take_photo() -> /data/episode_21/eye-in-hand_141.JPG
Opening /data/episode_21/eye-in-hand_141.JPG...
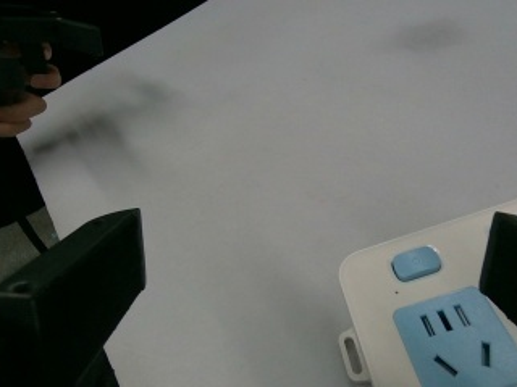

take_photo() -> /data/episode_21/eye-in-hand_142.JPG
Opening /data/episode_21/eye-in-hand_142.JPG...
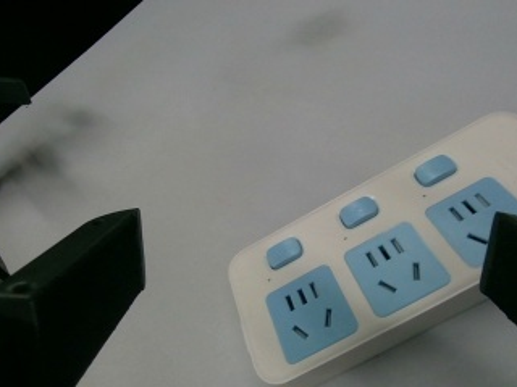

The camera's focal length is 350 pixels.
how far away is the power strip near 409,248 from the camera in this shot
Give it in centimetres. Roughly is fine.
15
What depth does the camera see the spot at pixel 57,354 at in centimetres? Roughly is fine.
6
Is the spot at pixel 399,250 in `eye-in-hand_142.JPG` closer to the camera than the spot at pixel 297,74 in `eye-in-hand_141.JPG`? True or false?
true
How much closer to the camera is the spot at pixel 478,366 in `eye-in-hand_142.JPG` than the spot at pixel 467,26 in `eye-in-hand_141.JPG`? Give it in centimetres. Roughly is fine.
15
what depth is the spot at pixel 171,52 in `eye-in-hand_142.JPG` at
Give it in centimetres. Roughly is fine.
44
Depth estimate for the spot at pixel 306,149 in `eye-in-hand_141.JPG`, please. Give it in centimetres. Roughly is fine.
26
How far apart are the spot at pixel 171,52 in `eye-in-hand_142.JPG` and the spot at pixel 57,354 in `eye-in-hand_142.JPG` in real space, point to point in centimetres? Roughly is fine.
43
